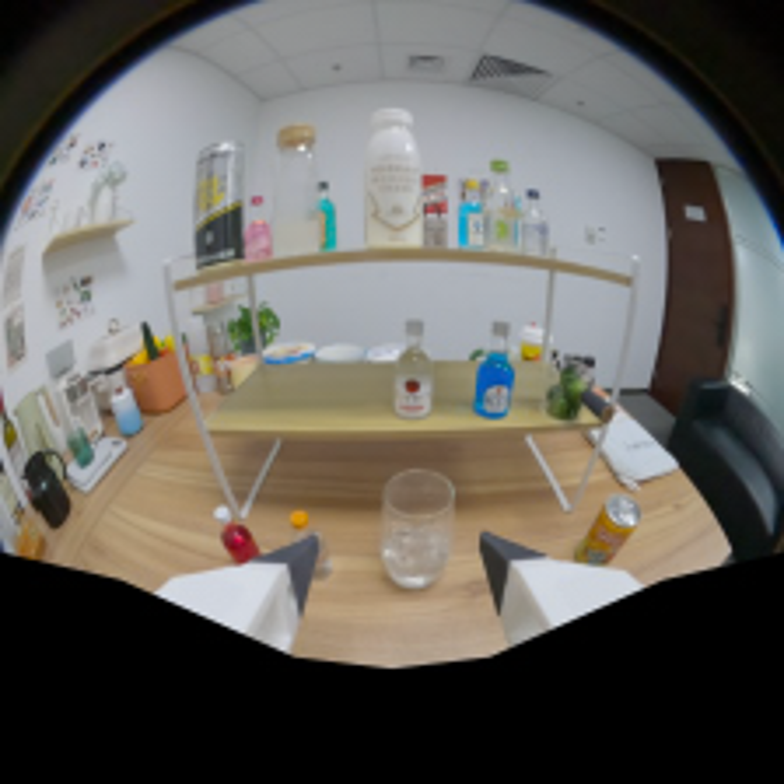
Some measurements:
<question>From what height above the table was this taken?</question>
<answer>approx. 0.322 m</answer>
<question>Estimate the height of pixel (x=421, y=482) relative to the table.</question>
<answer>approx. 0.124 m</answer>
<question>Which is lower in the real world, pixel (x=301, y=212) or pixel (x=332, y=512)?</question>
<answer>pixel (x=332, y=512)</answer>
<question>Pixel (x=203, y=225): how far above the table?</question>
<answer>approx. 0.377 m</answer>
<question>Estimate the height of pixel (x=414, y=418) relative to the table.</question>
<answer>approx. 0.162 m</answer>
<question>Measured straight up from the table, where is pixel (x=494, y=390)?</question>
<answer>approx. 0.194 m</answer>
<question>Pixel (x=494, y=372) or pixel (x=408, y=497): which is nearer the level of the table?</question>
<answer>pixel (x=408, y=497)</answer>
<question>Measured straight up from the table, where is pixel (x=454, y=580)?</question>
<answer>approx. 0.000 m</answer>
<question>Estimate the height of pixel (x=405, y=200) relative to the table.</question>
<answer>approx. 0.372 m</answer>
